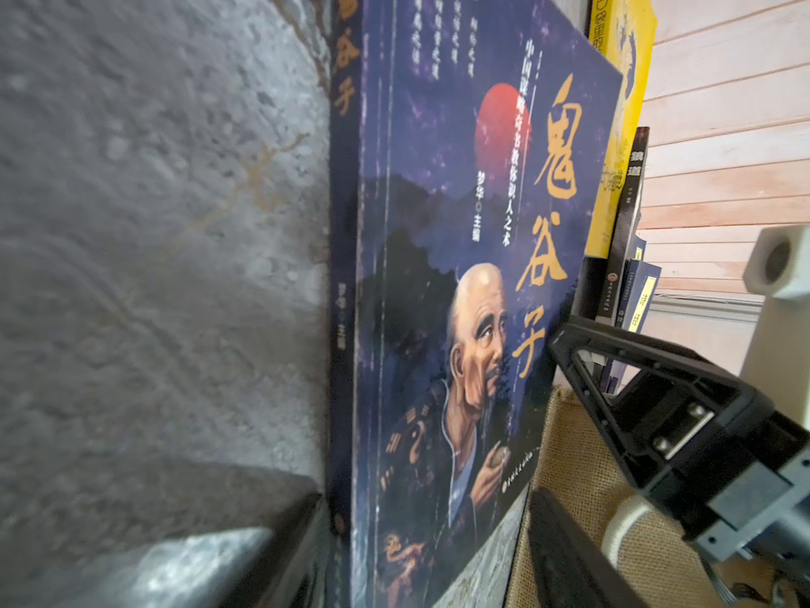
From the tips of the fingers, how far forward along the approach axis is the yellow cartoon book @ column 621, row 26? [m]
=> 0.240
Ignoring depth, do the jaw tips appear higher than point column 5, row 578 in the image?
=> yes
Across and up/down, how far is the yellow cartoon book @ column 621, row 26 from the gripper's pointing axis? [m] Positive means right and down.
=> (0.138, -0.148)
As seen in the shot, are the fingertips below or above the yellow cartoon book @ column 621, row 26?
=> below
